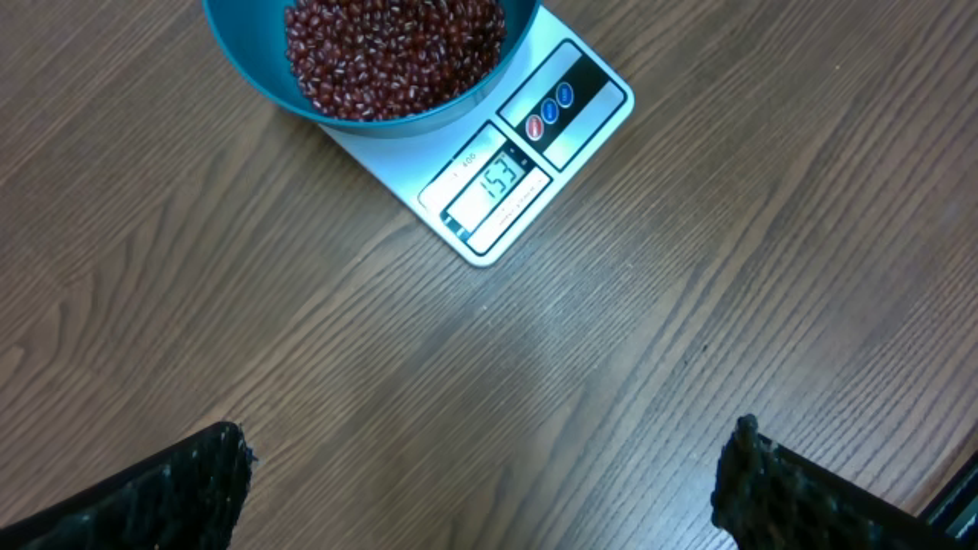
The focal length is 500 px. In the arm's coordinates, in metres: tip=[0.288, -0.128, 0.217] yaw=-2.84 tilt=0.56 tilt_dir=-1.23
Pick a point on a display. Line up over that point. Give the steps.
Display: at (500, 174)
Going straight down, the gripper lands at: (499, 365)
Offset right in the picture ≈ 0.000 m
Offset up in the picture ≈ 0.119 m
Picture right, in the arm's axes = (cos(yaw), sin(yaw)) = (cos(-2.84), sin(-2.84)) = (-0.955, -0.297)
Picture up, in the arm's axes = (-sin(yaw), cos(yaw)) = (0.297, -0.955)
Move = offset right × picture right + offset up × picture up = 0.000 × (-0.955, -0.297) + 0.119 × (0.297, -0.955) = (0.035, -0.114) m
Goal = tip + move = (0.288, -0.128) + (0.035, -0.114) = (0.323, -0.242) m
Distance to move = √(0.035² + (-0.114)²) = 0.119 m
Lined up before the move (within 0.02 m)? 0.119 ≥ 0.02, so no
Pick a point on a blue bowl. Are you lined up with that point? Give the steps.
Blue bowl: at (255, 38)
Going straight down, the gripper lands at: (499, 365)
Offset right in the picture ≈ -0.129 m
Offset up in the picture ≈ 0.176 m
Picture right, in the arm's axes = (cos(yaw), sin(yaw)) = (cos(-2.84), sin(-2.84)) = (-0.955, -0.297)
Picture up, in the arm's axes = (-sin(yaw), cos(yaw)) = (0.297, -0.955)
Move = offset right × picture right + offset up × picture up = -0.129 × (-0.955, -0.297) + 0.176 × (0.297, -0.955) = (0.175, -0.130) m
Goal = tip + move = (0.288, -0.128) + (0.175, -0.130) = (0.463, -0.258) m
Distance to move = √(0.175² + (-0.130)²) = 0.218 m
Lined up (within 0.02 m)? 0.218 ≥ 0.02, so no
